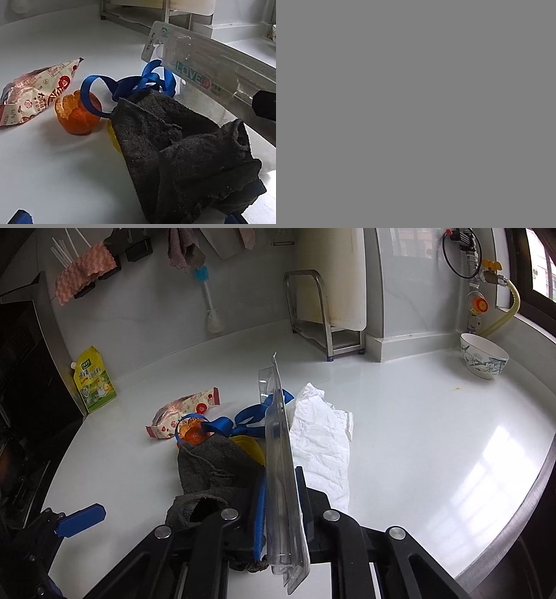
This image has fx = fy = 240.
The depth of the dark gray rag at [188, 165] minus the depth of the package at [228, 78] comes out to -5.7 cm.
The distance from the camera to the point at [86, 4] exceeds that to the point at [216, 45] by 33.3 cm.
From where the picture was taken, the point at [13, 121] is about 22.9 cm away.
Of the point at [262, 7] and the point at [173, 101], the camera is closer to the point at [173, 101].
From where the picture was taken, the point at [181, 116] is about 19.9 cm away.
